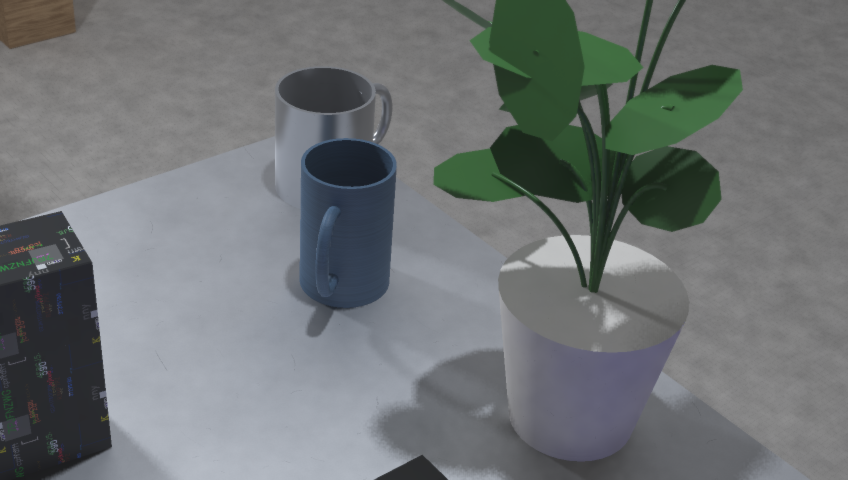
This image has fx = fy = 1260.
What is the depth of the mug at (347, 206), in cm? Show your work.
Real span ~ 13.6 cm
Opposite edges: (345, 307), (349, 138)
Apparent span = sqrt((349 - 345)**2 + (307 - 138)**2) = 169 px
Depth = focal length * real span / apparent span = 1260 * 13.6 / 169 = 101.4 cm
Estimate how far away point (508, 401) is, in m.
0.91
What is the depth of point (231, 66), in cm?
317.7
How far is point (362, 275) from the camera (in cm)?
100.4
